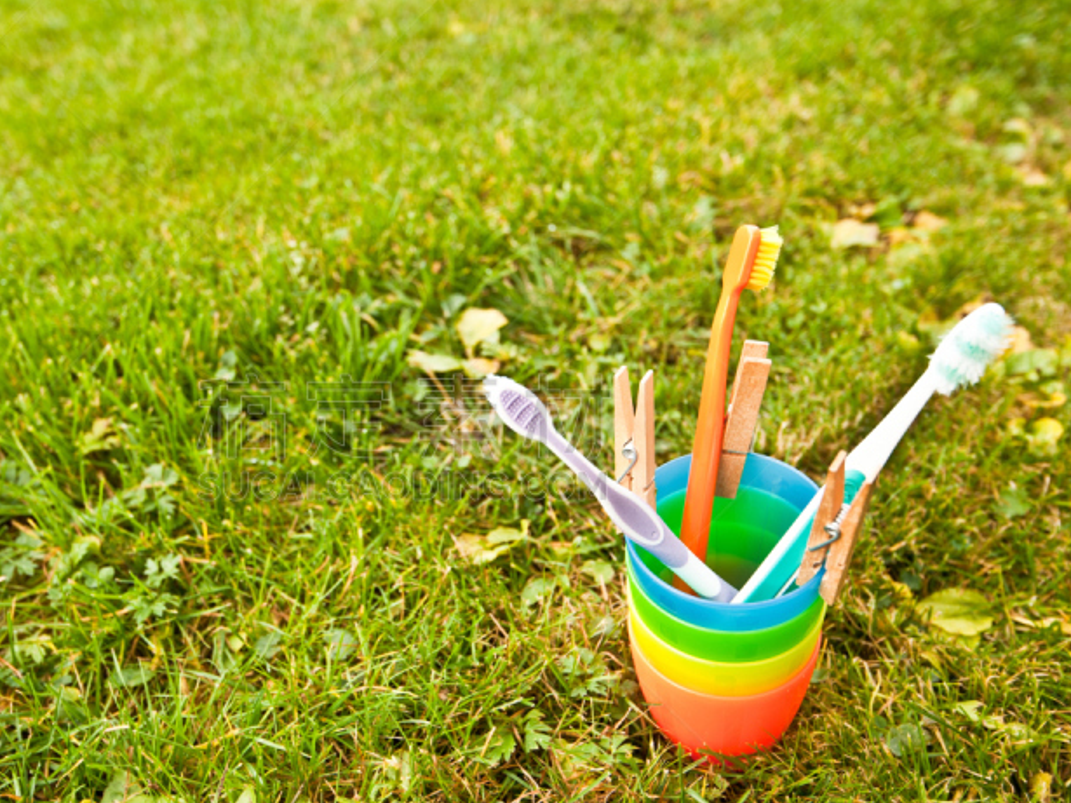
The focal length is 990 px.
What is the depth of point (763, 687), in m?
0.409
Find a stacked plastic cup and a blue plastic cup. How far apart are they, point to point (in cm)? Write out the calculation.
Stacked plastic cup: pixel (727, 643), depth ≈ 39.2 cm
Blue plastic cup: pixel (732, 546), depth ≈ 46.8 cm
Gap in the image plane ≈ 4.1 cm
Depth gap = 46.8 − 39.2 = 7.6 cm
Straight-line distance = √(gap in the image plane² + depth gap²) = √(4.1² + 7.6²) = 8.6 cm
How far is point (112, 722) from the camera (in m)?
0.480
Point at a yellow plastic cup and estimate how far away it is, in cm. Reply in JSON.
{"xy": [723, 671], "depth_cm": 40.2}
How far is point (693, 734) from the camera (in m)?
0.440
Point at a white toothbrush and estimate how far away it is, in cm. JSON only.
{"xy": [889, 434], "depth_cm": 38.0}
